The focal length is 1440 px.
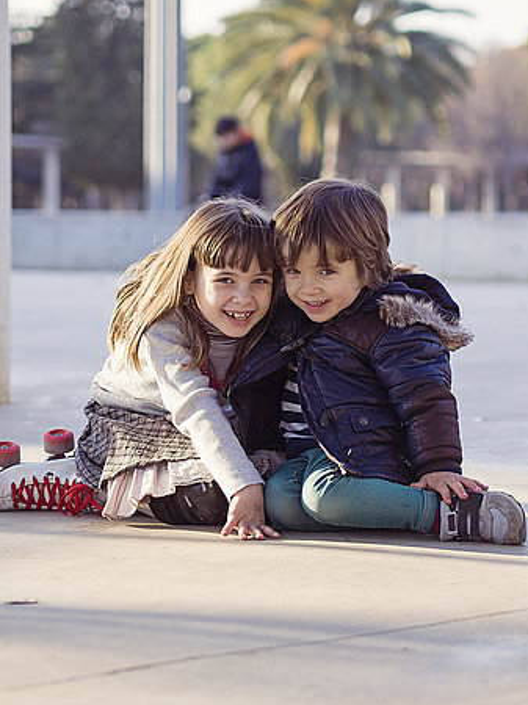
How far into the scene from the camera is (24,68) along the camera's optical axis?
5875 cm

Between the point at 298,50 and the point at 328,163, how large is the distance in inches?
121

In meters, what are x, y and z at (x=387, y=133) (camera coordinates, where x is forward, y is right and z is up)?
(34.77, 2.99, 5.28)

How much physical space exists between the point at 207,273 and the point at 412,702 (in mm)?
1674

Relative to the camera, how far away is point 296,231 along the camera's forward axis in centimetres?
371

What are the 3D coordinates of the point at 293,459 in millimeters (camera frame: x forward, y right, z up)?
(3932, 81, -293)

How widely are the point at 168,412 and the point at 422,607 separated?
3.84ft

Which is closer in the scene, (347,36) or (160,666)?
(160,666)

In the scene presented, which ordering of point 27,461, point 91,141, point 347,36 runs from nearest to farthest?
point 27,461 < point 347,36 < point 91,141

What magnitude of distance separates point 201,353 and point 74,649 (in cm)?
132

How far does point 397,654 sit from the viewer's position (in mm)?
2618

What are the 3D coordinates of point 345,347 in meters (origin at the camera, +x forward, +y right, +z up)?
(3.76, 0.21, 0.01)

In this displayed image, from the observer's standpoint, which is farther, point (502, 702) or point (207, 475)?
point (207, 475)

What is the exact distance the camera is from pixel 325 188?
3762mm

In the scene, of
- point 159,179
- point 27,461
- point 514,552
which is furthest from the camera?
point 159,179

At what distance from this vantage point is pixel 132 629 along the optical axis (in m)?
2.78

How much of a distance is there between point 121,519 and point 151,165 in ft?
70.6

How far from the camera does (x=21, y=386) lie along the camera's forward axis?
7014 mm

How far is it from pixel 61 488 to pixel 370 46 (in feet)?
98.2

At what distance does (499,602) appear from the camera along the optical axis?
3014 millimetres

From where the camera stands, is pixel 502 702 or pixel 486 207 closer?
pixel 502 702

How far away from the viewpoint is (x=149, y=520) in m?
3.99

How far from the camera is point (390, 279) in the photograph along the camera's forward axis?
388cm
